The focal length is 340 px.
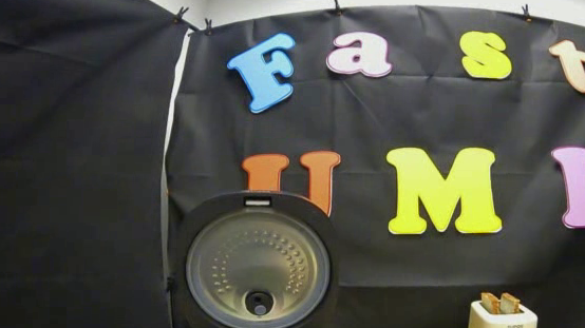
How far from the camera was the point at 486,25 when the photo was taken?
1.044 metres

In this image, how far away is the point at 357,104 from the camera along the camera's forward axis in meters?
1.063

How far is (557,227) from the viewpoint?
0.743 m

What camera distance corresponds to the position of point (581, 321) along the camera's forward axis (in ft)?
2.000

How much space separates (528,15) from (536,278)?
1.140m

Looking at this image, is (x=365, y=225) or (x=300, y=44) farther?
(x=300, y=44)

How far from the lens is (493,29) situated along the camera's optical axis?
1031 mm

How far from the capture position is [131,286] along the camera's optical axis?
92.6 cm

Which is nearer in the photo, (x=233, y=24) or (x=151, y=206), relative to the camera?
(x=151, y=206)

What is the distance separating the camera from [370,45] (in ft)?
3.716

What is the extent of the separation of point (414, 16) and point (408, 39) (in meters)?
0.150

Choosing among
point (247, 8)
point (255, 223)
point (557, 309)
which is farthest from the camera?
point (247, 8)

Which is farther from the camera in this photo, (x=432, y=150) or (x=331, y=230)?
(x=432, y=150)

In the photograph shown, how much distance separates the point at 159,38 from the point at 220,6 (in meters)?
0.489

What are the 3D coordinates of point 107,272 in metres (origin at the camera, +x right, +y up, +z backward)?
(-0.577, -0.342, -0.871)

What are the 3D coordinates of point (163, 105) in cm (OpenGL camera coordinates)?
(-47.6, 26.3, -118.2)

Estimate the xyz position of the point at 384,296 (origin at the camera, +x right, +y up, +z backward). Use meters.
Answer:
(0.259, -0.415, -0.845)

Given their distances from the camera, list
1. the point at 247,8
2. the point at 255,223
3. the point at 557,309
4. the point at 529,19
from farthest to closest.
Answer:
the point at 247,8, the point at 529,19, the point at 557,309, the point at 255,223

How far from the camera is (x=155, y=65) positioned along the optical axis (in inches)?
45.57

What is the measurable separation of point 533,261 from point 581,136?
49.4 centimetres

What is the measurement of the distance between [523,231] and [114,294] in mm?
1255

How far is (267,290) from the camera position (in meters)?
0.433

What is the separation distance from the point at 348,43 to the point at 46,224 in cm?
117.0
